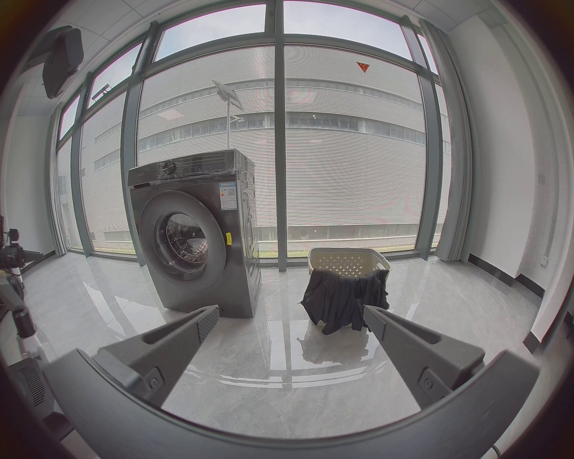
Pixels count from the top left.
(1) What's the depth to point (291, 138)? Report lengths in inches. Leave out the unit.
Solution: 43.9
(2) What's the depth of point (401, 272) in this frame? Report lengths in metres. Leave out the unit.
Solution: 1.130
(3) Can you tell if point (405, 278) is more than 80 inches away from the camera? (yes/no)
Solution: No.
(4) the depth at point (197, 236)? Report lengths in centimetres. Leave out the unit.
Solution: 69.3
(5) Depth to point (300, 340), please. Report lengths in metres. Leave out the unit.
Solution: 0.651
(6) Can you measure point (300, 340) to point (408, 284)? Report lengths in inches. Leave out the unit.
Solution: 37.1
